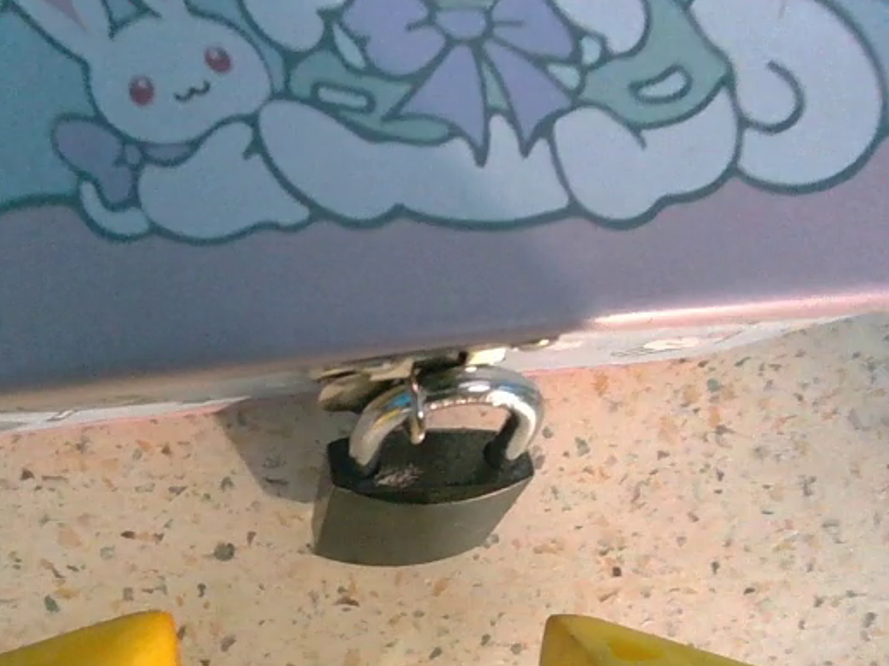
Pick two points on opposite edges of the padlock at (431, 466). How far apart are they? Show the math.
Real size: about 3.1 cm
Endpoints: (326, 449), (529, 482)
Size in the image = sqrt((529 - 326)^2 + (482 - 449)^2) = 206 px
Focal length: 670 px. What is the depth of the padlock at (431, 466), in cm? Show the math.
Distance from the camera = focal length * real size / size in the image = 670 * 3.1 / 206 = 10.1 cm
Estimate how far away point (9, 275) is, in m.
0.049
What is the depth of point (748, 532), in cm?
13.9
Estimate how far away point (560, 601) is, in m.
0.131
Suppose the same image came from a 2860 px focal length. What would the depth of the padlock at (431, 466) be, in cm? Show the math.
Distance from the camera = focal length * real size / size in the image = 2860 * 3.1 / 206 = 43.0 cm
